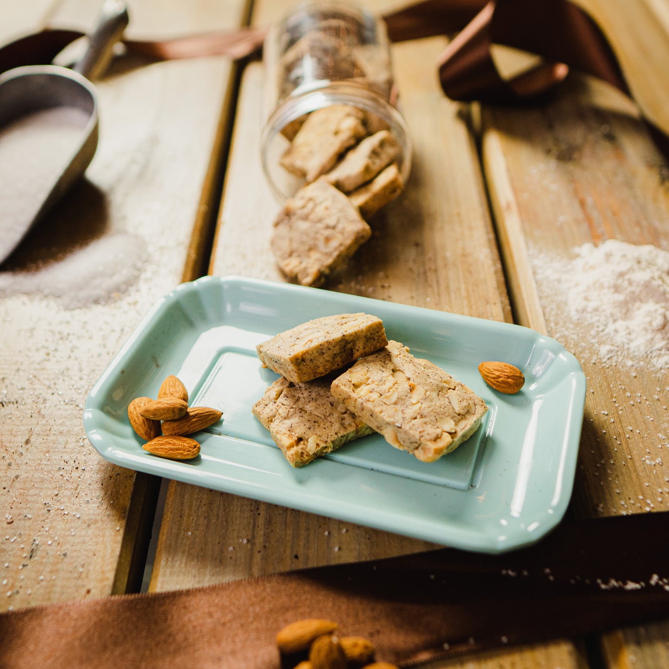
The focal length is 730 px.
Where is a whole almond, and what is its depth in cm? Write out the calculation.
Position in the image: (303, 634)
Edge pixels: (276, 644), (336, 623)
Size in pixels = sqrt((336 - 276)**2 + (644 - 623)**2) = 64 px
Physical size ~ 2.3 cm
Distance = focal length * physical size / size in pixels = 730 * 2.3 / 64 = 26.2 cm
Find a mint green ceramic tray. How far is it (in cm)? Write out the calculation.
Position in the image: (365, 470)
Edge pixels: (108, 369), (573, 461)
Size in pixels = sqrt((573 - 108)**2 + (461 - 369)**2) = 474 px
Physical size ~ 20.0 cm
Distance = focal length * physical size / size in pixels = 730 * 20.0 / 474 = 30.8 cm
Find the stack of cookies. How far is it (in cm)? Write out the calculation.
Position in the image: (359, 391)
Edge pixels: (263, 363), (482, 415)
Size in pixels = sqrt((482 - 263)**2 + (415 - 363)**2) = 225 px
Physical size ~ 9.3 cm
Distance = focal length * physical size / size in pixels = 730 * 9.3 / 225 = 30.2 cm
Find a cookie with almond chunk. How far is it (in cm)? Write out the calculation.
Position in the image: (410, 402)
Edge pixels: (344, 372), (476, 430)
Size in pixels = sqrt((476 - 344)**2 + (430 - 372)**2) = 144 px
Physical size ~ 5.8 cm
Distance = focal length * physical size / size in pixels = 730 * 5.8 / 144 = 29.4 cm
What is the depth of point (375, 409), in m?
0.292
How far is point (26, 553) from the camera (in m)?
0.294
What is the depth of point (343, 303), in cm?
34.8
